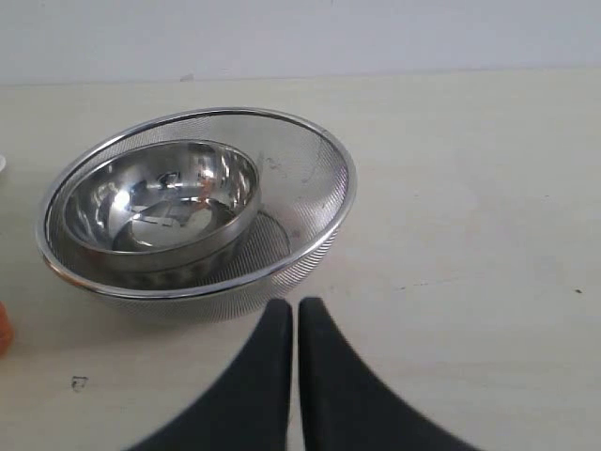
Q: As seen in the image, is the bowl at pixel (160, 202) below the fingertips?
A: No
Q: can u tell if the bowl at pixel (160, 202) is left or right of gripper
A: Left
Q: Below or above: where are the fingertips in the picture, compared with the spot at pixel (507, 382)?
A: Above
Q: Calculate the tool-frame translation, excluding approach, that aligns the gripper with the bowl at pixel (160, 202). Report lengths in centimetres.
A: Left by 9.8 cm, down by 4.2 cm
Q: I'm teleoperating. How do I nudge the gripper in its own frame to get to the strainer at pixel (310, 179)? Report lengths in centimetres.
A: Right by 1.1 cm, down by 3.1 cm, forward by 23.3 cm
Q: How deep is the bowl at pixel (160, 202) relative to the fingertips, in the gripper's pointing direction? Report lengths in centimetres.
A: ~21.5 cm
